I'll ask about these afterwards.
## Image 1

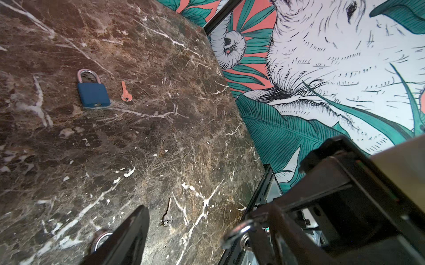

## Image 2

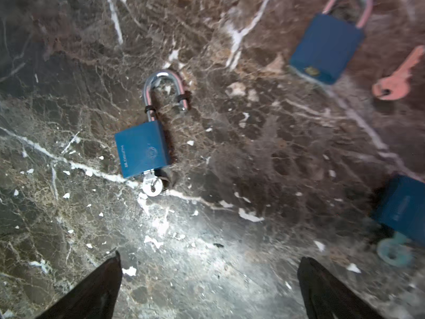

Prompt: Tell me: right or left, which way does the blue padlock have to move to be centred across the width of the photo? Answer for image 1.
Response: Right.

